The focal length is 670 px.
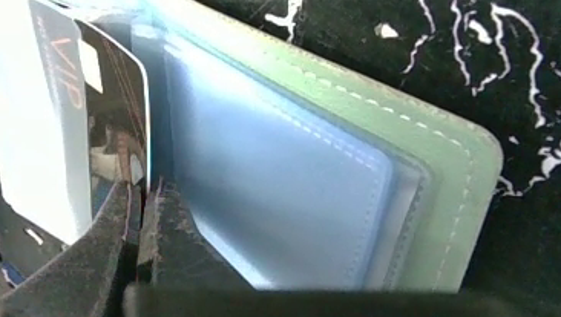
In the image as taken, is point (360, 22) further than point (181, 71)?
No

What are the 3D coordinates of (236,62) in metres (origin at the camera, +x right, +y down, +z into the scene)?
(-0.009, -0.019, 0.127)

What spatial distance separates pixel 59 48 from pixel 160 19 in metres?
0.03

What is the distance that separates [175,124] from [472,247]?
64 mm

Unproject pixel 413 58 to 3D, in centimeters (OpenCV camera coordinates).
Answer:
(2.1, -1.6, 11.1)

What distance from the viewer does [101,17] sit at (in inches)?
5.49

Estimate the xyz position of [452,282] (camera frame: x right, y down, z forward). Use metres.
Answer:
(0.028, 0.021, 0.119)

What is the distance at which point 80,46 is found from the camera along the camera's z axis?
5.78 inches

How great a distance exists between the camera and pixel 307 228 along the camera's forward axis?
12.9 centimetres

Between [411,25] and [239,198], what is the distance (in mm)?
52

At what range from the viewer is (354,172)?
11.7 cm

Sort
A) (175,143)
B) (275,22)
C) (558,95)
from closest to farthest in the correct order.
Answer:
(558,95)
(275,22)
(175,143)

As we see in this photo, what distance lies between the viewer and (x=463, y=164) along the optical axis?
0.357 feet

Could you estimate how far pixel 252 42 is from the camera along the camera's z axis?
0.13m

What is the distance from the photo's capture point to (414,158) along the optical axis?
112 mm

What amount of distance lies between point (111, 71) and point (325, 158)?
54 mm

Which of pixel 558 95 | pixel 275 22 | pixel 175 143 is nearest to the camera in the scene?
pixel 558 95

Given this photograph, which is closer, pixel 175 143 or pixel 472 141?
pixel 472 141

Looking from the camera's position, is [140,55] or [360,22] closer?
[360,22]

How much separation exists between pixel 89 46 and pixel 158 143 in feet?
0.09

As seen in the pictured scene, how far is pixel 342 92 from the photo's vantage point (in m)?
0.12

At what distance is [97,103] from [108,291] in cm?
8.0

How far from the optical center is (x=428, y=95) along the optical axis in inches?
4.41
